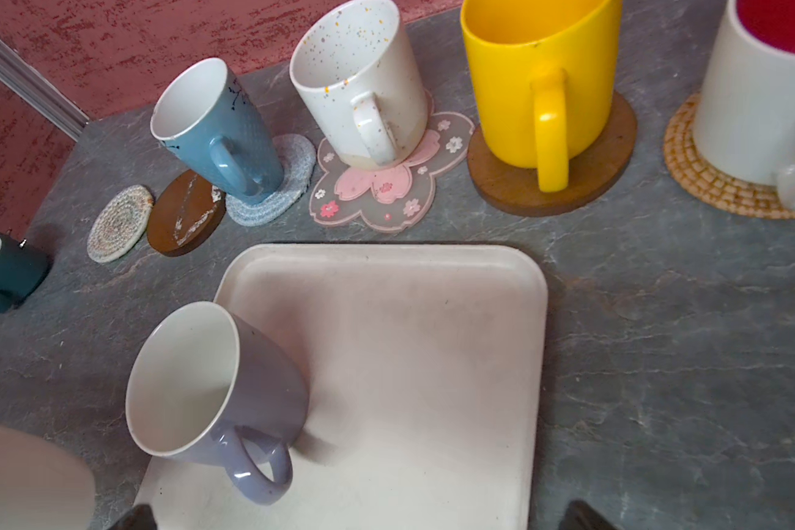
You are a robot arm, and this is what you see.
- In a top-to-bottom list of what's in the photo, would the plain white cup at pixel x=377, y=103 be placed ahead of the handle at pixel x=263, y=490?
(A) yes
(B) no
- A
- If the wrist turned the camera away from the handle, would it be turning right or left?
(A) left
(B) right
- B
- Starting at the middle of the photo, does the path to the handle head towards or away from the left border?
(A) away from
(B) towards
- B
